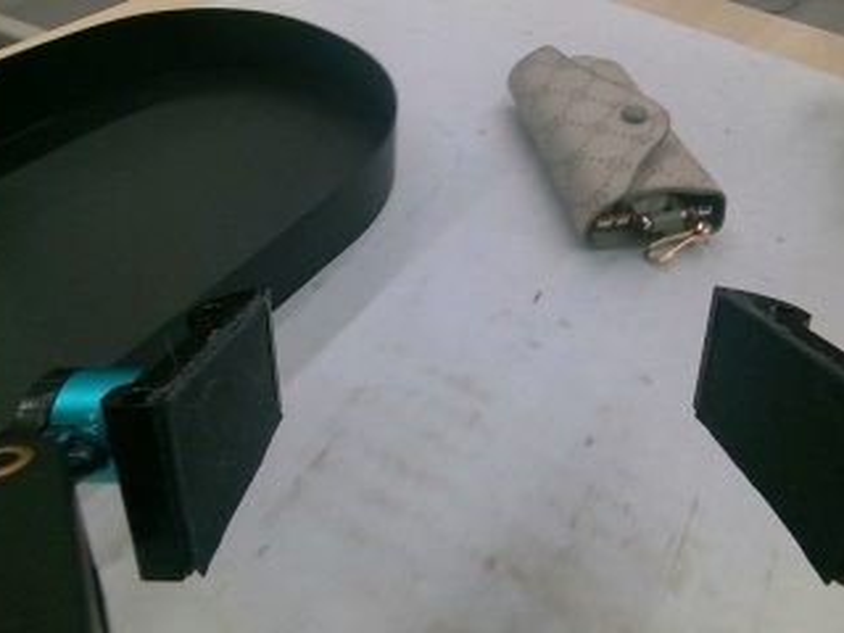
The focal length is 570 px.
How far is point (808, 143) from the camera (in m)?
0.28
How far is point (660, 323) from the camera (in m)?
0.20
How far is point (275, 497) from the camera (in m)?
0.16
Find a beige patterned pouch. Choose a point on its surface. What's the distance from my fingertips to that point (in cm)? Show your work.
Where the fingertips would meet: at (486, 354), depth ~ 11.4 cm
Beige patterned pouch: at (642, 193), depth ~ 21.3 cm
Ahead = object depth - fingertip depth = 21.3 - 11.4 = 9.9 cm
Right of the fingertips ~ 6.6 cm
Down from the fingertips ~ -5.3 cm
Straight-line distance = sqrt(ahead**2 + right**2 + down**2) = sqrt(9.9**2 + 6.6**2 + (-5.3)**2) = 13.0 cm
